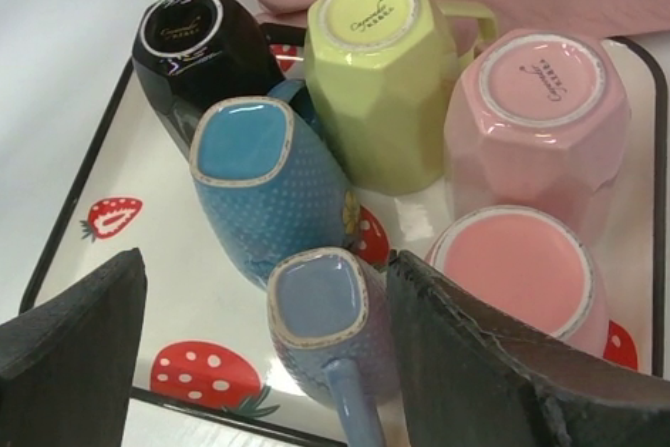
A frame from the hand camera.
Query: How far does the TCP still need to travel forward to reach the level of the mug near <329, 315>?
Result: 39 mm.
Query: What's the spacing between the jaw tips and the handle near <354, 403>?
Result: 133 mm.
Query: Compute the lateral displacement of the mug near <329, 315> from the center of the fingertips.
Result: 26 mm to the right.
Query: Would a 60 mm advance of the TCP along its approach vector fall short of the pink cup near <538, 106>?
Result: Yes.
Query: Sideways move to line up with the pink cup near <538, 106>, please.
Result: 109 mm to the right.
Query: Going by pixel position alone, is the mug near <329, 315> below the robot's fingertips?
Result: Yes.
